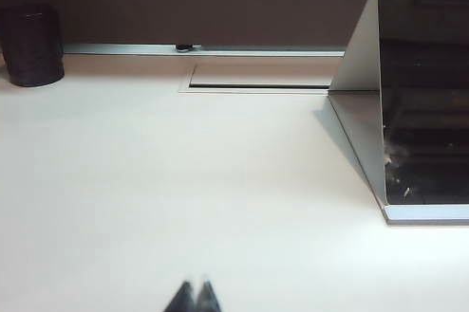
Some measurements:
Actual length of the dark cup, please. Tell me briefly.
118 millimetres or so.
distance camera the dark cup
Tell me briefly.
589 millimetres or so.
